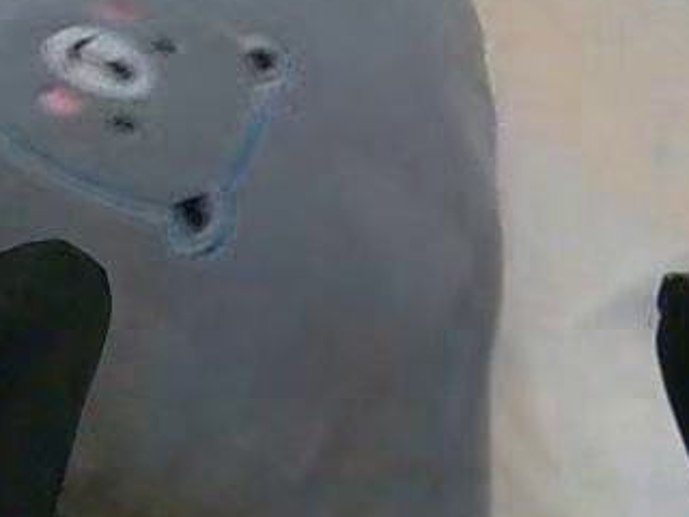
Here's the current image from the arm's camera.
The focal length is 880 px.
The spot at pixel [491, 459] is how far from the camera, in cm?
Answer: 33.7cm.
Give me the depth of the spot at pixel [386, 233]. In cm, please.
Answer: 25.6cm.
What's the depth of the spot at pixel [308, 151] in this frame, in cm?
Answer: 24.7cm.
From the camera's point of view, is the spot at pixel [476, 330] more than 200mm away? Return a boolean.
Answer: True
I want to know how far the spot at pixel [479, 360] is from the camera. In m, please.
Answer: 0.270m.
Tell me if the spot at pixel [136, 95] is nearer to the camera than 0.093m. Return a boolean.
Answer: False
